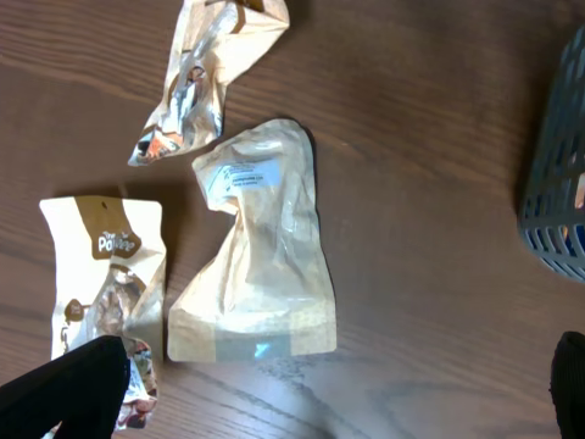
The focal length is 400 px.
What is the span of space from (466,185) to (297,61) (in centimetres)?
20.9

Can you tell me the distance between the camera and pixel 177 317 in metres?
0.34

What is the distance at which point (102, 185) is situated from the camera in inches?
16.56

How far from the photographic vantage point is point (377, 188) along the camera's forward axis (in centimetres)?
38.4

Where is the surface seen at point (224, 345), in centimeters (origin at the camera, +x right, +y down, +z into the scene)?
(-6.0, 11.4, 36.0)

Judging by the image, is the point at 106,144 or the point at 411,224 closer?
the point at 411,224

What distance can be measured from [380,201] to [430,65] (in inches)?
5.75

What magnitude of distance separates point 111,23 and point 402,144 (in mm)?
335

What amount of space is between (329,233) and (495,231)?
159mm

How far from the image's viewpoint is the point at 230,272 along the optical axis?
1.137ft

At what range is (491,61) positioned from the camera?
14.91 inches

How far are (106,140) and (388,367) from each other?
36.6 cm

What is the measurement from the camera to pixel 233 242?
341 mm

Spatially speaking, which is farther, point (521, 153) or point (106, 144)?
point (106, 144)

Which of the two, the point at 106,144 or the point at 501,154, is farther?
the point at 106,144

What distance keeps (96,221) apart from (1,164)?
0.457 feet

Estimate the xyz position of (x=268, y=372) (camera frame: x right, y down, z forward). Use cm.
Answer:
(-2.3, 14.9, 38.5)

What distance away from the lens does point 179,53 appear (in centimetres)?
40.9

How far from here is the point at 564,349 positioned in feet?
0.26

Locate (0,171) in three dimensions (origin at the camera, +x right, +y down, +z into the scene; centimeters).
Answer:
(-31.0, -5.1, 43.7)

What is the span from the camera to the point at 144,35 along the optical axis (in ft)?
1.40
